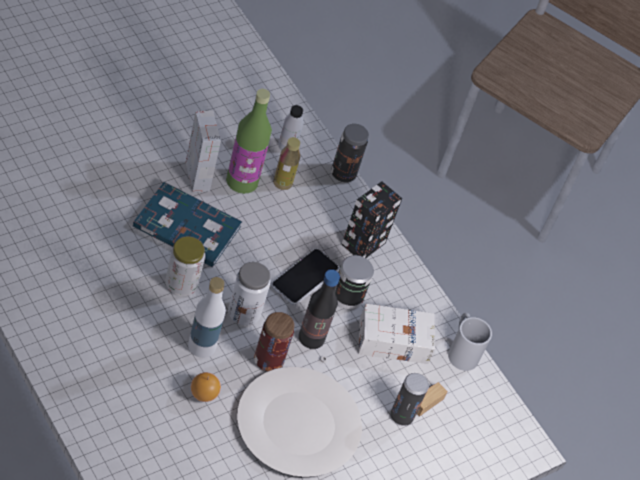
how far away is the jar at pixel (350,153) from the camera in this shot 3.68 metres
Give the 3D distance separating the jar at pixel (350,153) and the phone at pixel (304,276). 0.32 metres
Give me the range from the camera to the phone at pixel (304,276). 3.57 metres
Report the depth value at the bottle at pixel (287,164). 3.65 metres
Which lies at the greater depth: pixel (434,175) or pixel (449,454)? Pixel (434,175)
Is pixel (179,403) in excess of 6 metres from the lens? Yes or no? No
